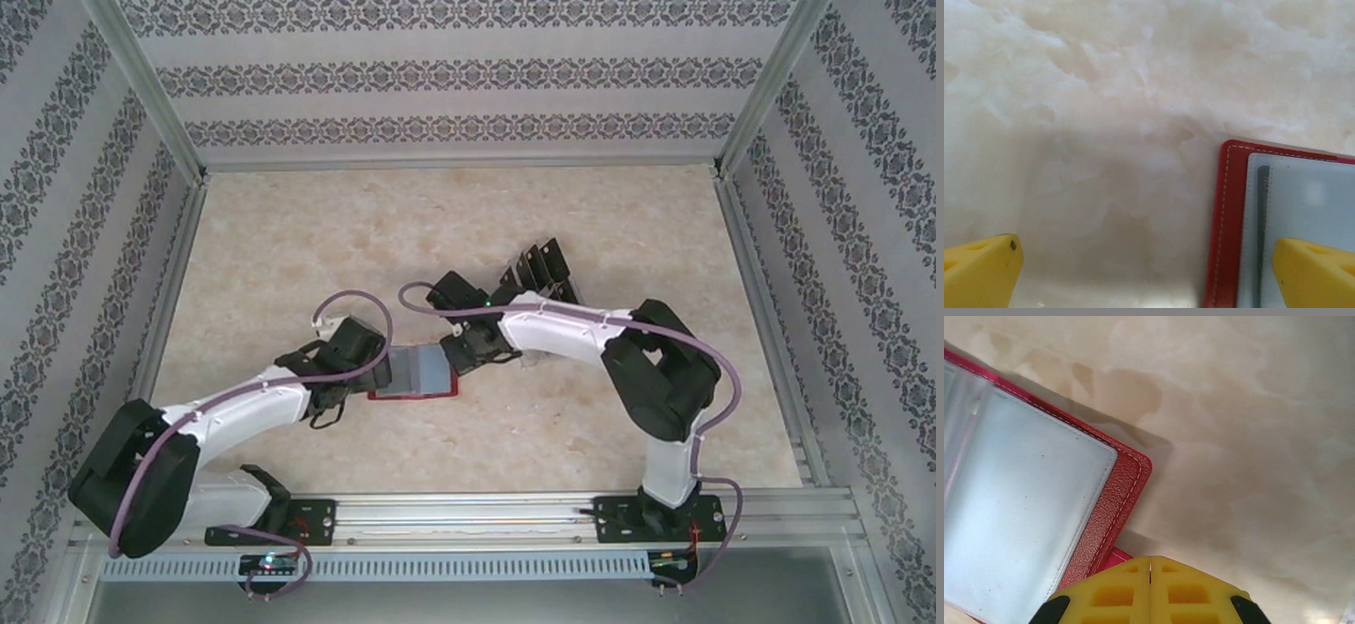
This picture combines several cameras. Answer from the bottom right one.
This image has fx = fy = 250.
Is the red card holder at (x=1125, y=484) less than 0.7 inches from the gripper's fingertips? True or false?
false
